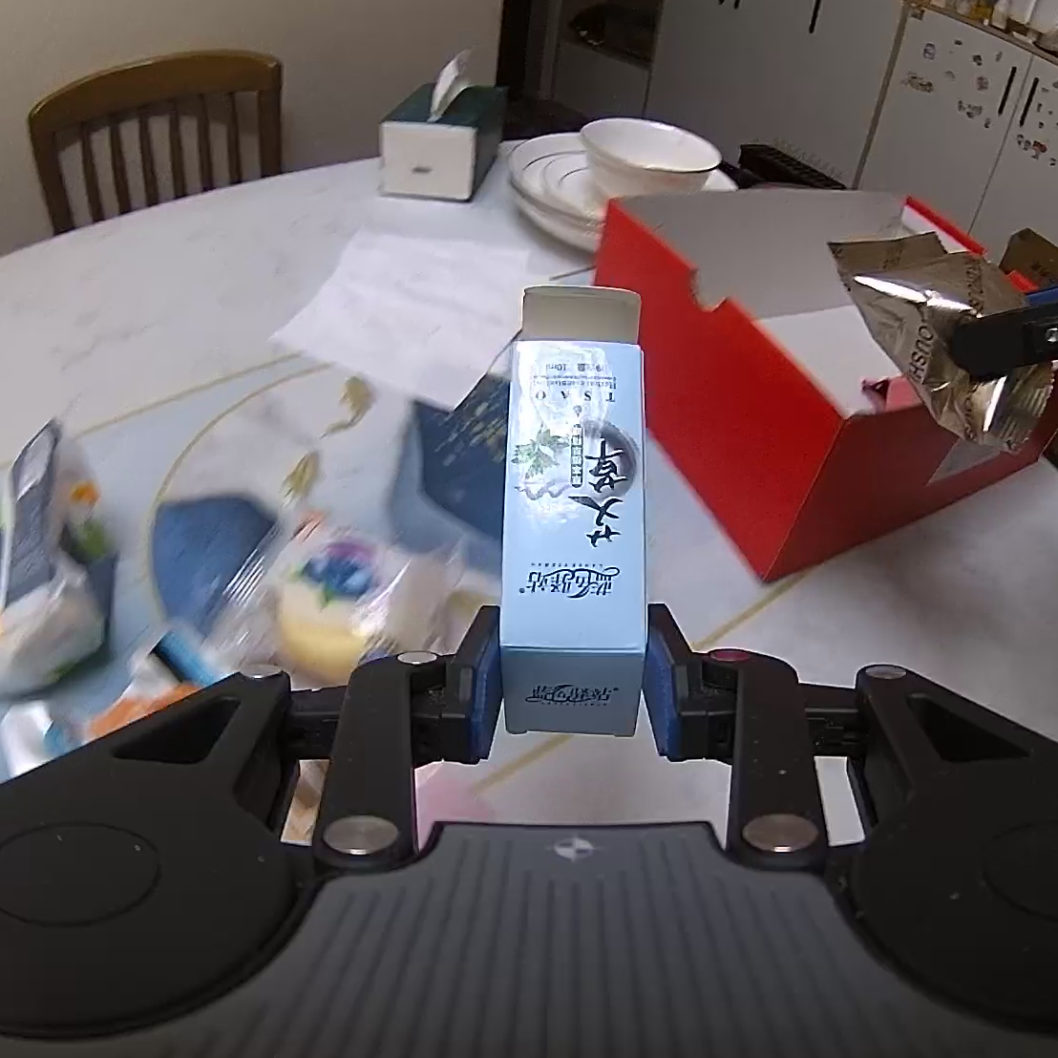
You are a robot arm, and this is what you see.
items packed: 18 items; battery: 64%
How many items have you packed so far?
18 items
Please tell me the depth of the tall light-blue carton at pixel x=576, y=505 as seen from the camera.
Roughly 142 millimetres.
To grasp the tall light-blue carton at pixel x=576, y=505, what opening width is needed?
Roughly 28 millimetres.
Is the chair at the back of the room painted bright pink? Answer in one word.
No
The tall light-blue carton at pixel x=576, y=505 — how long is it?
Roughly 98 millimetres.
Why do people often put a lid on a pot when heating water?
A lid traps heat, so the water boils faster.
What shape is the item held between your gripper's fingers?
It is a tall, narrow rectangular box.
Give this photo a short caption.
Gripper holding a carton above a cluttered table
